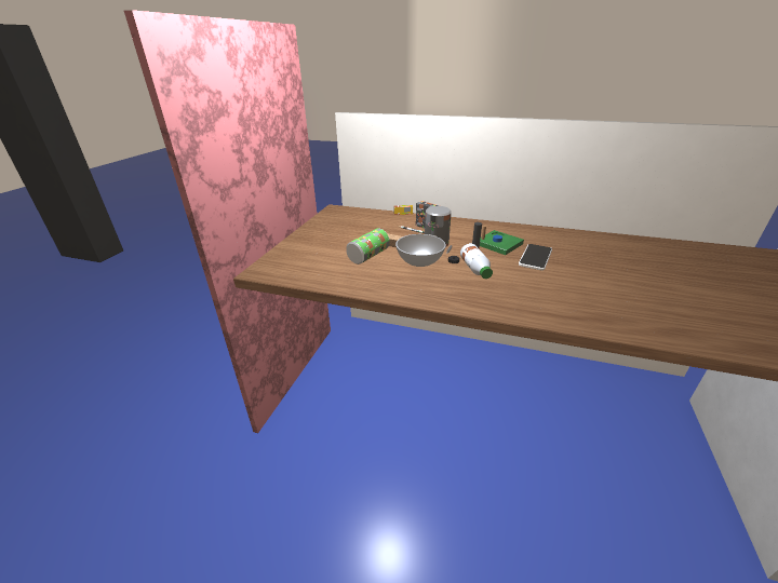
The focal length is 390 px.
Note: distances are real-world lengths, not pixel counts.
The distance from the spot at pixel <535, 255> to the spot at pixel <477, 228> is 18.3 centimeters.
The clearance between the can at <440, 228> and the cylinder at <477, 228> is 7.1 centimeters.
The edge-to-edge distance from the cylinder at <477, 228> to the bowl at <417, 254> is 9.5 centimeters.
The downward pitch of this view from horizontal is 32 degrees.
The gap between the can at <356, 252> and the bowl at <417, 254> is 4.0 centimeters.
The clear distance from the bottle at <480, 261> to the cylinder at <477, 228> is 3.4 centimeters.
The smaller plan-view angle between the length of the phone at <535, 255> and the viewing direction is 28 degrees.
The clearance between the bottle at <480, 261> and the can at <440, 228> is 8.3 centimeters.
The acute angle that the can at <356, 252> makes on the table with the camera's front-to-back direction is 38 degrees.
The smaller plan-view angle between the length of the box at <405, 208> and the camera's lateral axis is 4 degrees.
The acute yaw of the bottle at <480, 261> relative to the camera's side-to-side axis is 79 degrees.
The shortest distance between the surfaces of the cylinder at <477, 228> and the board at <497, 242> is 3.1 centimeters.
